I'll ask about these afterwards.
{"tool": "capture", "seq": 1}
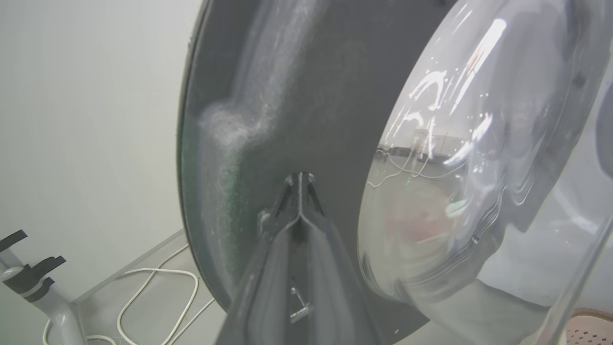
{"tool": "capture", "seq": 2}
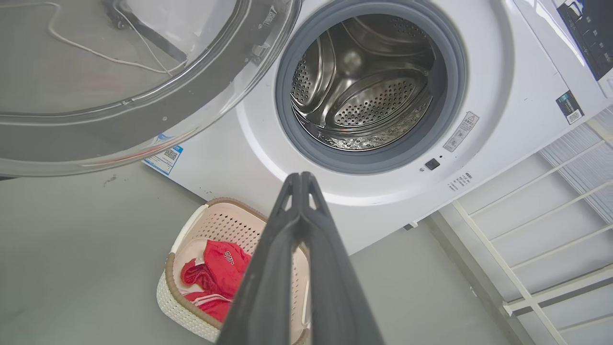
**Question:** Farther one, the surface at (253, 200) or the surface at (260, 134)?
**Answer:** surface at (253, 200)

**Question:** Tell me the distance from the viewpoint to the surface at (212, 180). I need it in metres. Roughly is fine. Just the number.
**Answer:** 0.58

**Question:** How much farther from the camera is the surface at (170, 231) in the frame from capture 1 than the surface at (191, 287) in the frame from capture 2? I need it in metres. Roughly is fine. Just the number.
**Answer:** 0.40

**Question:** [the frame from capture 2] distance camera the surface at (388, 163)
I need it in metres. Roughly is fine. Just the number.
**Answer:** 0.52

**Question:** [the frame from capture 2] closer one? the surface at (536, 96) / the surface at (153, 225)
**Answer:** surface at (536, 96)

